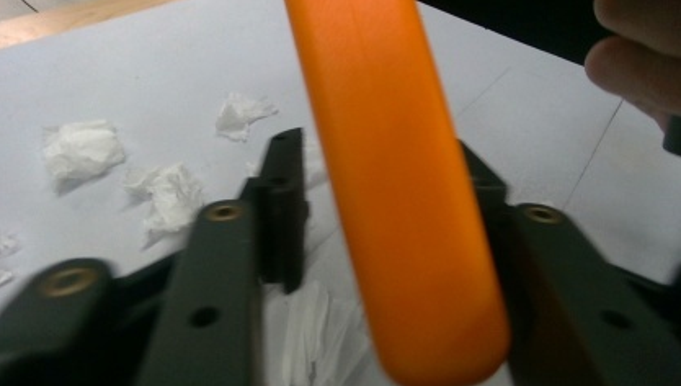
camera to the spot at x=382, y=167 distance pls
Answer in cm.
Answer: Close to 6.6 centimeters.
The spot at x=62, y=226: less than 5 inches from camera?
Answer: no
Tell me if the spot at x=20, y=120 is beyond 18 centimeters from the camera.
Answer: yes
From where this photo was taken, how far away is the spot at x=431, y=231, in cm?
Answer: Estimated at 6.4 centimeters.
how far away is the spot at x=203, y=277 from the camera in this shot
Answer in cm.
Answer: About 6.1 centimeters.
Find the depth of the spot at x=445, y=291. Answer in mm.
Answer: Estimated at 62 millimeters.
